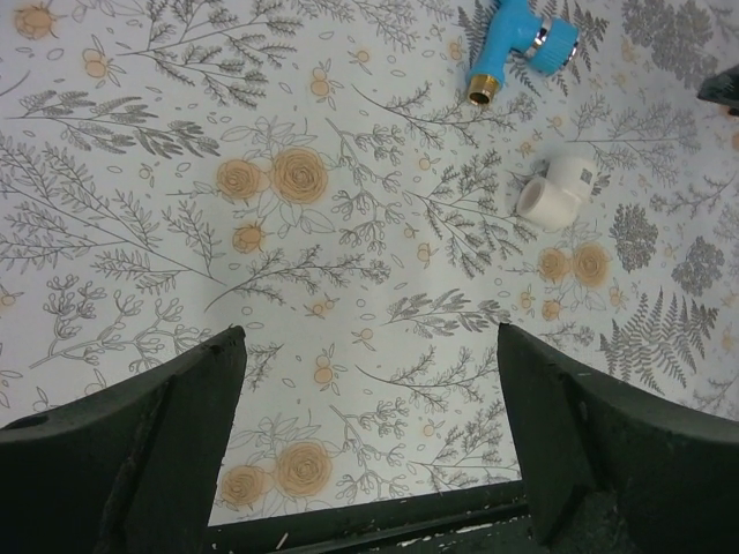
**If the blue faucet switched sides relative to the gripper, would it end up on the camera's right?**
no

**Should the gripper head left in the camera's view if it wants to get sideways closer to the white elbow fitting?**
no

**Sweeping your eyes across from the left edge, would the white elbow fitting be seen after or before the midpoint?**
after

